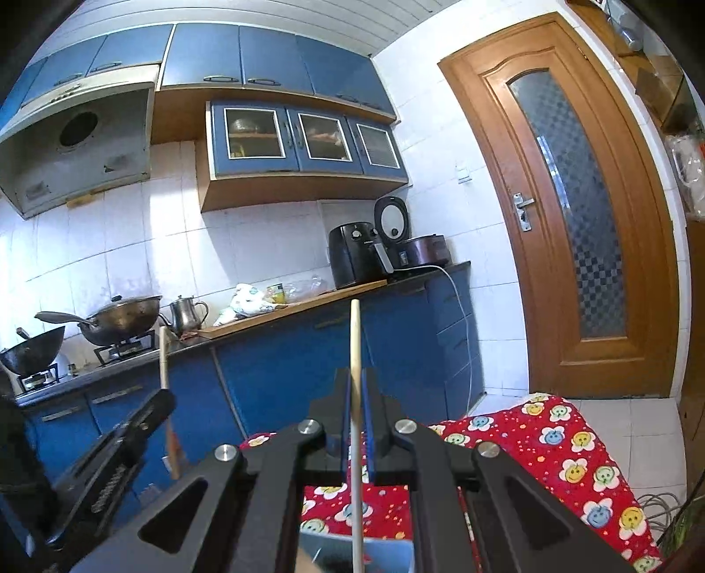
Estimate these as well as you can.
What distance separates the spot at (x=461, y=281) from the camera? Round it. 1.31 metres
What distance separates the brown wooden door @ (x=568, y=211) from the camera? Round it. 0.84 metres
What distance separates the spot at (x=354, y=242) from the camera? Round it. 1.14 metres
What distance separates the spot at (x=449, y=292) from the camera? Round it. 1.22 metres
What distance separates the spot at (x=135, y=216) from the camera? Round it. 0.84 metres
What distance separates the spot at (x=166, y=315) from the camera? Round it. 0.92 metres
